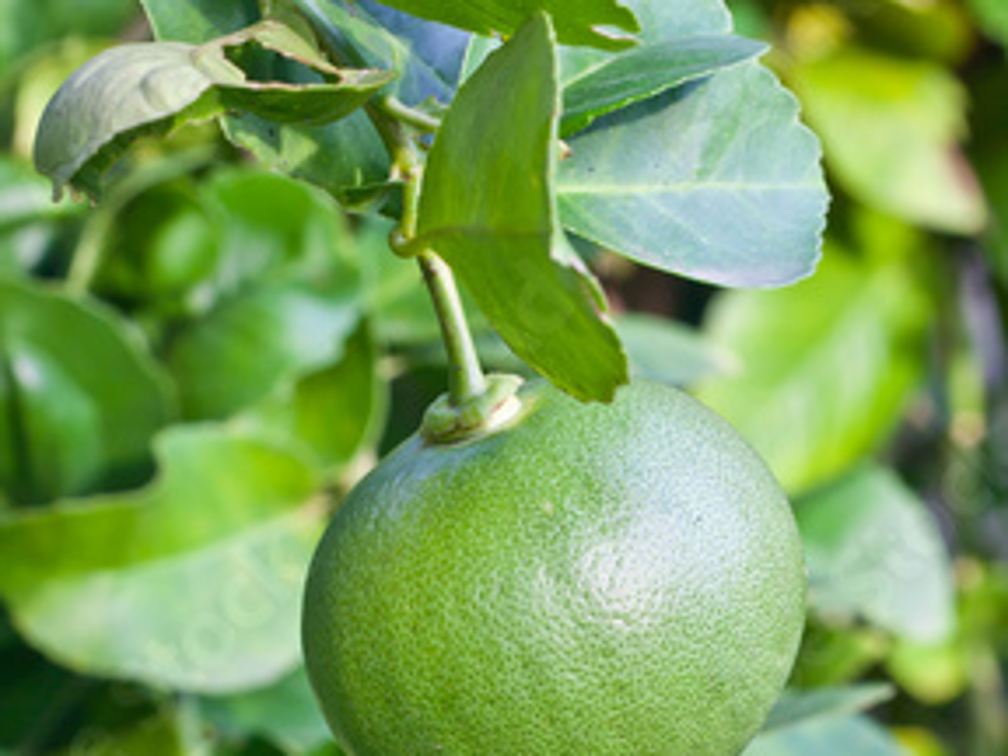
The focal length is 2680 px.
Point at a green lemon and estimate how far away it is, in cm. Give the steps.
Pixel: (558, 614)
Edge pixels: (323, 705), (792, 519)
Size in pixels = √((792 − 323)² + (705 − 519)²) = 505 px
Actual size ≈ 5.7 cm
Depth = focal length × actual size / size in pixels = 2680 × 5.7 / 505 = 30.2 cm
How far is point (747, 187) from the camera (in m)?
0.322
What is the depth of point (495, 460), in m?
0.307
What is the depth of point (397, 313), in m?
0.517
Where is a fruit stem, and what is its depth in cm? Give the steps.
Pixel: (453, 334)
Edge pixels: (432, 253), (474, 400)
Size in pixels = √((474 − 432)² + (400 − 253)²) = 153 px
Actual size ≈ 1.8 cm
Depth = focal length × actual size / size in pixels = 2680 × 1.8 / 153 = 31.5 cm
